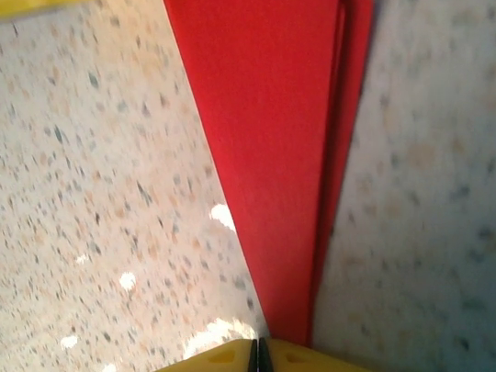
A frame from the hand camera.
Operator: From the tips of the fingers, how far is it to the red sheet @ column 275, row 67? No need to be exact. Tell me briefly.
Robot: I'd put it at 3 inches.
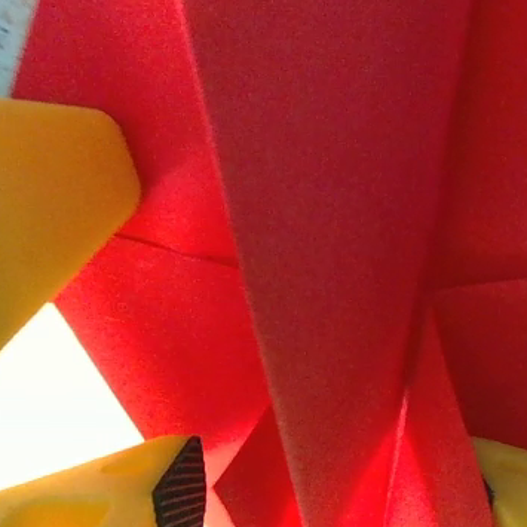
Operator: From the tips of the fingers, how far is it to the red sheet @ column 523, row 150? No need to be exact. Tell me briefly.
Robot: I'd put it at 2 inches.
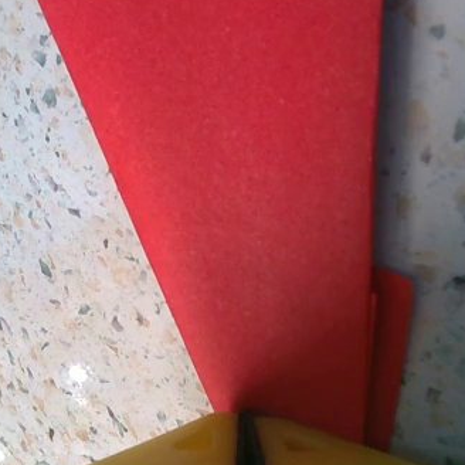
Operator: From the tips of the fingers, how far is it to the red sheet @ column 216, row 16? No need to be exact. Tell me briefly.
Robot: I'd put it at 3 inches.
